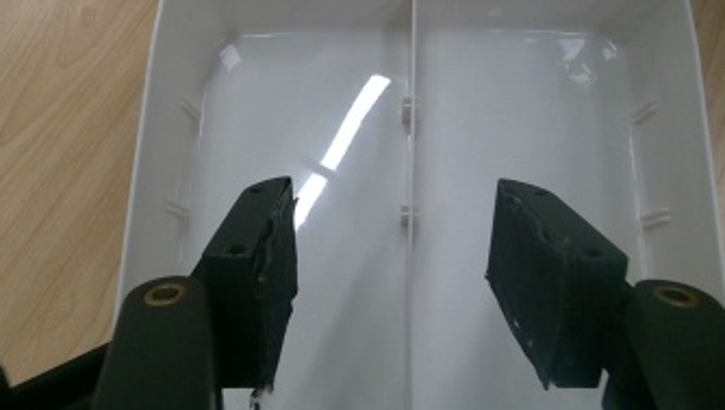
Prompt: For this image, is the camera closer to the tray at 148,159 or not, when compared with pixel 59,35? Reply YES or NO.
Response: YES

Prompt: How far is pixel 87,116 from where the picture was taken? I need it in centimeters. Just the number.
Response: 18

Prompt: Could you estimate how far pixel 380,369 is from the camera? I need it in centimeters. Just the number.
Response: 15

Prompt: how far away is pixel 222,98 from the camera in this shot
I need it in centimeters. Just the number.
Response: 18

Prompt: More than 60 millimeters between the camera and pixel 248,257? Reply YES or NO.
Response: YES

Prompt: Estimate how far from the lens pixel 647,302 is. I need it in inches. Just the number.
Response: 3

